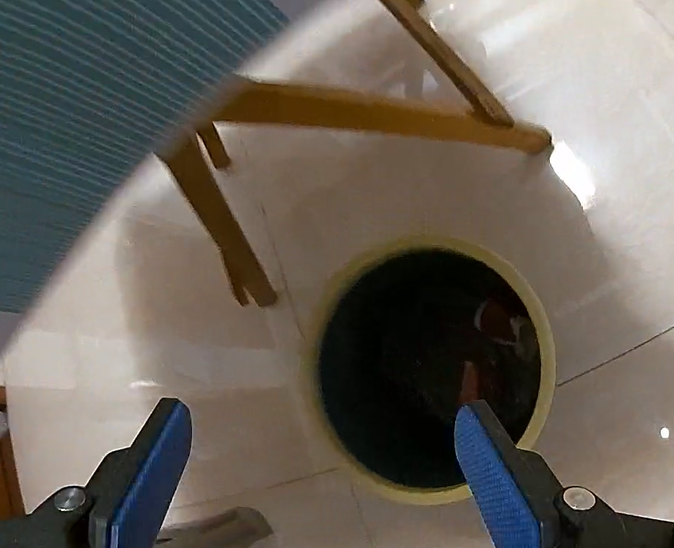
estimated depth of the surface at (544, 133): 0.538 meters.
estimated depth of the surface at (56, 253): 0.206 meters.
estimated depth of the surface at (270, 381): 0.715 meters.
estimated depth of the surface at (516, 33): 0.596 meters.
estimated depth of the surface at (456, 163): 0.618 meters.
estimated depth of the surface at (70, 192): 0.177 meters.
